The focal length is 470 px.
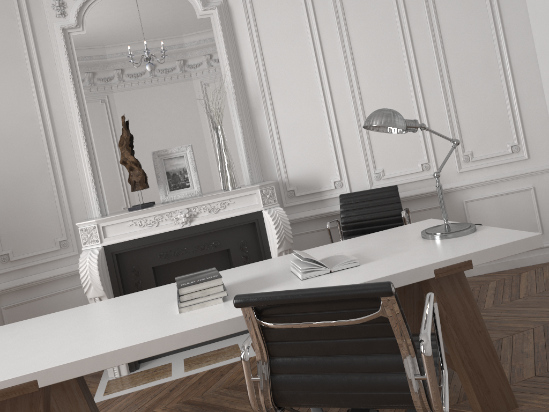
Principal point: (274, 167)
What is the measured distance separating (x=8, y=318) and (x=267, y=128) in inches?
97.2

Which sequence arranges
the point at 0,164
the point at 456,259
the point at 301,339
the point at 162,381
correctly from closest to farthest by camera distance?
the point at 301,339, the point at 456,259, the point at 162,381, the point at 0,164

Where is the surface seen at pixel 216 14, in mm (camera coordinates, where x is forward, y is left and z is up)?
(4013, 493, 1297)

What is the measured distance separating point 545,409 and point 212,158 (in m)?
2.81

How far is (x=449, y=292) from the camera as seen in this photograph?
6.75ft

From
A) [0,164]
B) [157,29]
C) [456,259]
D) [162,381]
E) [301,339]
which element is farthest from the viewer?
[157,29]

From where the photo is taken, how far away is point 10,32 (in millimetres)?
3671

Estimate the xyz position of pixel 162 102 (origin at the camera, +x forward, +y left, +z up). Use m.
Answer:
(3.93, 0.93, 0.54)

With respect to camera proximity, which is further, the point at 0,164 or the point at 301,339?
the point at 0,164

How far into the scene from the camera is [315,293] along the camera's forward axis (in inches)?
51.3

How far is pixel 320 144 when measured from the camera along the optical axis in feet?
13.4

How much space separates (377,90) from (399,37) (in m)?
0.48

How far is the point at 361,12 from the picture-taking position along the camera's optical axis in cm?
405

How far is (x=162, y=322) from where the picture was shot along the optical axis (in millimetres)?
1896

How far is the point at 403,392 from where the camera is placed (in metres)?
1.33

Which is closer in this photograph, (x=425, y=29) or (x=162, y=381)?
(x=162, y=381)

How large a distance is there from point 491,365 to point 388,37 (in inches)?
110

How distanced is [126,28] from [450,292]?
3.17 meters

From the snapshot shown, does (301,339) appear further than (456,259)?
No

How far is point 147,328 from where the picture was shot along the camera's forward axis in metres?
1.86

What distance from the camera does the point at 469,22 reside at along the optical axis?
13.1ft

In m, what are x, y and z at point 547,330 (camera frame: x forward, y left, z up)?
(2.78, -1.60, -0.96)

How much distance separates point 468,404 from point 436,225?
3.04 feet
